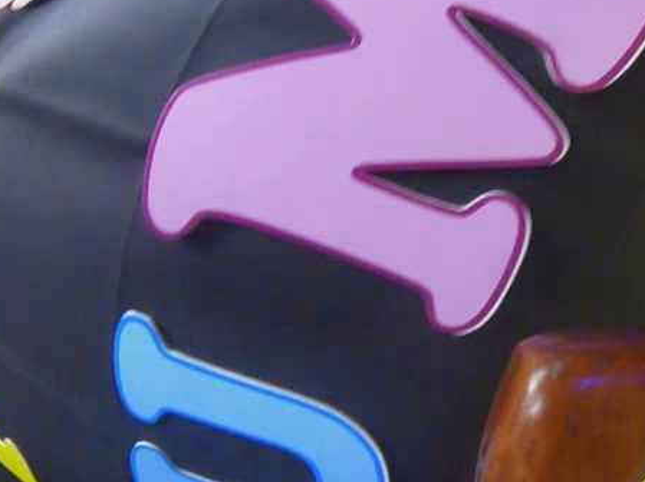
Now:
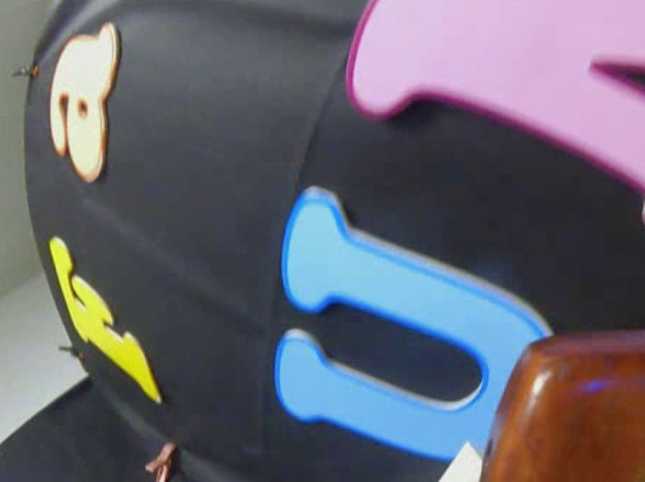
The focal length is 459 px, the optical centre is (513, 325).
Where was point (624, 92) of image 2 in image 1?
[388, 194]
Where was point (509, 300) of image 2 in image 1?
[319, 406]
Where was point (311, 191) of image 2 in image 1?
[128, 313]
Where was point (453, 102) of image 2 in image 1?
[235, 221]
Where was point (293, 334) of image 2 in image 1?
[141, 444]
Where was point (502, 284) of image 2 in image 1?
[308, 393]
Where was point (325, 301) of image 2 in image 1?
[160, 414]
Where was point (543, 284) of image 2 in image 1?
[345, 391]
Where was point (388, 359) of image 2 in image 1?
[226, 465]
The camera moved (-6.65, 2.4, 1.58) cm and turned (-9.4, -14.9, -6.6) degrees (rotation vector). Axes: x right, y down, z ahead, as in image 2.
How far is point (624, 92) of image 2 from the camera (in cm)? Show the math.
Same point in image 1: (388, 194)
Lens distortion: too large to triangulate
Depth by eye ≈ 25.3 cm
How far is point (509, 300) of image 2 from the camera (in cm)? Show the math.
Same point in image 1: (319, 406)
Lens distortion: too large to triangulate
Depth by eye ≈ 37.5 cm
